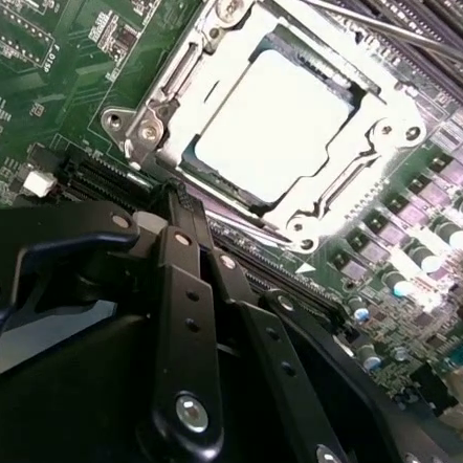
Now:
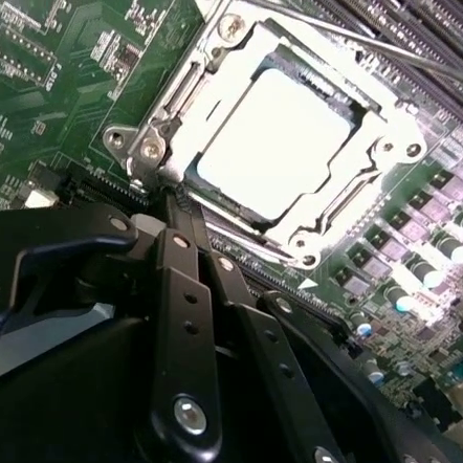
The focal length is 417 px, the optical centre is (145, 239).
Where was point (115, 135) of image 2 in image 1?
[113, 117]
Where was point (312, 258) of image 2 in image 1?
[310, 242]
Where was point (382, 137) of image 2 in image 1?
[381, 120]
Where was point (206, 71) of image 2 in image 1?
[204, 52]
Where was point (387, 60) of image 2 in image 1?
[386, 41]
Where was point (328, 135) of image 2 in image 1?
[326, 117]
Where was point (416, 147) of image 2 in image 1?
[415, 130]
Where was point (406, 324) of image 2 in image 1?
[404, 309]
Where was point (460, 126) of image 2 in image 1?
[460, 109]
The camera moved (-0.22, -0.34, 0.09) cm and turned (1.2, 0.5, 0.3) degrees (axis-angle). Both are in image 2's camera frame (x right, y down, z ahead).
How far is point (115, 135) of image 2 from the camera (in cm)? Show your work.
Match in image 1: (113, 117)
Lens distortion: small
Corrected for the turn = (113, 117) rotated by (-1.2, -0.5, -0.3) degrees = (109, 127)
Parallax in y = 127 - 135 = -8 px, too small to triangulate
Estimated depth ≈ 15.3 cm
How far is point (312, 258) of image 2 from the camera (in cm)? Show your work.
Match in image 1: (310, 242)
Lens distortion: small
Corrected for the turn = (310, 242) rotated by (-1.2, -0.5, -0.3) degrees = (306, 250)
Parallax in y = 250 - 258 = -8 px, too small to triangulate
Estimated depth ≈ 17.7 cm
